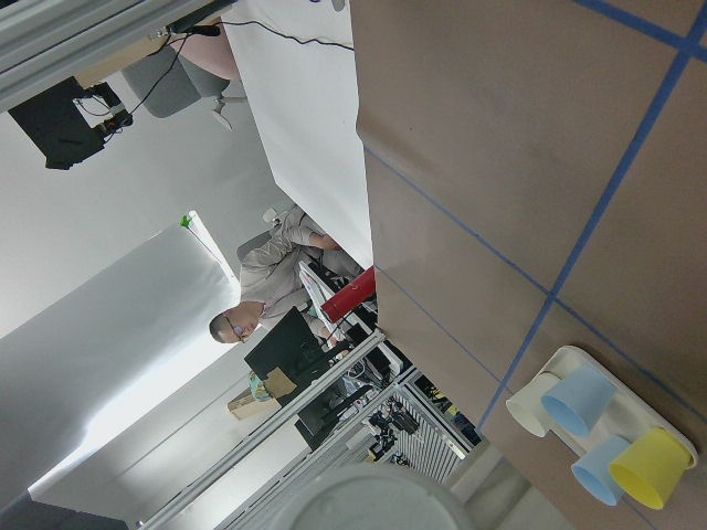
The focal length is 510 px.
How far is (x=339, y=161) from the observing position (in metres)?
1.285

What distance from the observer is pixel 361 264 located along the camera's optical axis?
1.636 m

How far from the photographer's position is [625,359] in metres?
0.666

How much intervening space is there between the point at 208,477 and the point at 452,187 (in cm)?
108.6

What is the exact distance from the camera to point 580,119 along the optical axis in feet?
1.597

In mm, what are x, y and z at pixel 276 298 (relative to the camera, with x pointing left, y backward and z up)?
(420, -2742, -190)

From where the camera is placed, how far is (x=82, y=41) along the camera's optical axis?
449mm

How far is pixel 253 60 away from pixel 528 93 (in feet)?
3.194

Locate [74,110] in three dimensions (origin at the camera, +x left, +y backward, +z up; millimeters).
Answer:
(634, -1152, 345)

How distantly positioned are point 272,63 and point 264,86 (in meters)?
0.139

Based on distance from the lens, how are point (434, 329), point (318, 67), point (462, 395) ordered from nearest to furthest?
1. point (318, 67)
2. point (434, 329)
3. point (462, 395)

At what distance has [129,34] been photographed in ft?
1.548

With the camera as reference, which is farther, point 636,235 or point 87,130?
point 87,130

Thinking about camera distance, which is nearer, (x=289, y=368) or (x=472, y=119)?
(x=472, y=119)

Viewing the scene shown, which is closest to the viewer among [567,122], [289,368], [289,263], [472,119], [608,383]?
[567,122]

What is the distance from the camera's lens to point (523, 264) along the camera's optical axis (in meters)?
0.719

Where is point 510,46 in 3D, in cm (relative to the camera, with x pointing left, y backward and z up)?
(-15.3, -50.0, 21.2)

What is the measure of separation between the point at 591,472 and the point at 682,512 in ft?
0.621

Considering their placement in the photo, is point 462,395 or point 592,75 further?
point 462,395

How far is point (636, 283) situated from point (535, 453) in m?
0.732

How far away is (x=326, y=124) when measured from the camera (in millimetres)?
1211

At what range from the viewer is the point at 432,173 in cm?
76.1

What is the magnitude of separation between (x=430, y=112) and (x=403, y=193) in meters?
0.224
